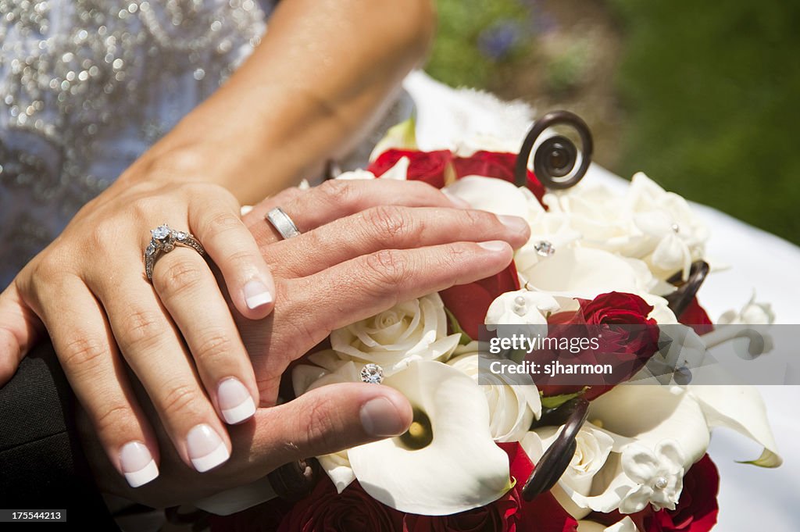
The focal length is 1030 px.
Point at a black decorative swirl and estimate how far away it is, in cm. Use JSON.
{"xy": [558, 447], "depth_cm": 37.0}
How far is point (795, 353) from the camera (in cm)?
51.2
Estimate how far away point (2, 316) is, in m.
0.44
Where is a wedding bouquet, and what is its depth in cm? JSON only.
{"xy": [532, 415], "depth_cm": 39.0}
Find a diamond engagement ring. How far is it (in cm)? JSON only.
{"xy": [167, 244], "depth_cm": 41.2}
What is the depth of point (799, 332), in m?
0.53
